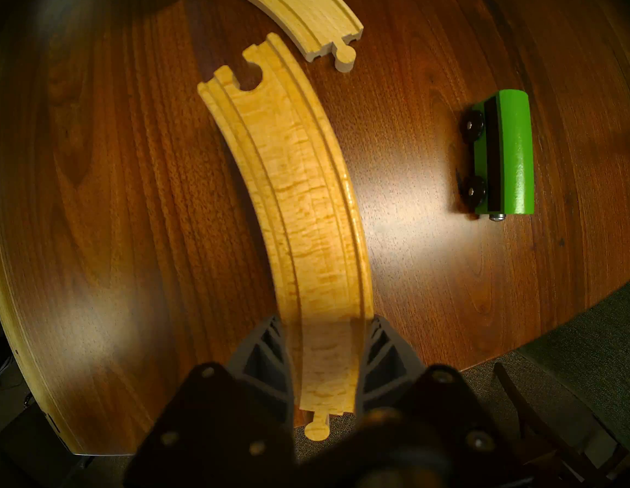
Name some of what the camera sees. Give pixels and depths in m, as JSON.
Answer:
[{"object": "train", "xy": [506, 151], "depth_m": 0.132}]

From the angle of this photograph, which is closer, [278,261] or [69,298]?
[278,261]

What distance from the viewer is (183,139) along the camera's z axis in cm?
16.3

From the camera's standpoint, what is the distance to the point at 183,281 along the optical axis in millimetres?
172

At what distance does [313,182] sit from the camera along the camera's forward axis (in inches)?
3.92

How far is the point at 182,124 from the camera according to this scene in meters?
0.162

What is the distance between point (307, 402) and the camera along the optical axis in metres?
0.120

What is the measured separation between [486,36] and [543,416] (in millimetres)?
1628

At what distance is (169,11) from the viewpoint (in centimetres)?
15.3

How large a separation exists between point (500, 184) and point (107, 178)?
0.806 feet

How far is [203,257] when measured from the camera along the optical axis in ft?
0.559

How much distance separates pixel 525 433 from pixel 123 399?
126.3 centimetres

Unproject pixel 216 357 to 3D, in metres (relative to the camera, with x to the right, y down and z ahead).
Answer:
(-0.069, 0.078, 0.178)

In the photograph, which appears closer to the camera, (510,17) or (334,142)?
(334,142)

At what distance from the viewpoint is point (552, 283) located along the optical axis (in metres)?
0.177

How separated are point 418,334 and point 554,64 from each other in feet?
0.782

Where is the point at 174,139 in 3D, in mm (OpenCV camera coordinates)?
(-90, -67, 163)

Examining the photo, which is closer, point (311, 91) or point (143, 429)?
point (311, 91)
